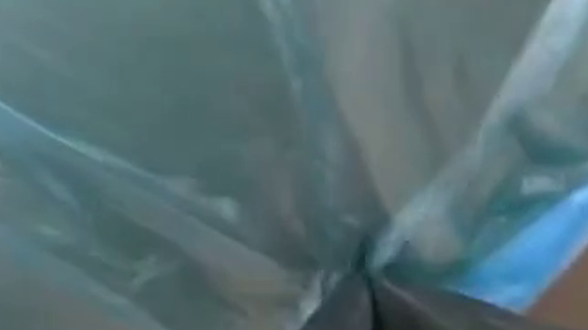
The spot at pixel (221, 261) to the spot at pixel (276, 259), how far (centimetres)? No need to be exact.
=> 1 cm
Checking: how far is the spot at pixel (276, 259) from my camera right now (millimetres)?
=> 120 mm
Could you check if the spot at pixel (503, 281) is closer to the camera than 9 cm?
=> No
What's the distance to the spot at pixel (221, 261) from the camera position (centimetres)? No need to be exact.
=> 12 cm
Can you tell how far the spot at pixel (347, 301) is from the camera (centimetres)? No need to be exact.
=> 9 cm
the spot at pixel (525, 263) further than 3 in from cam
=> Yes
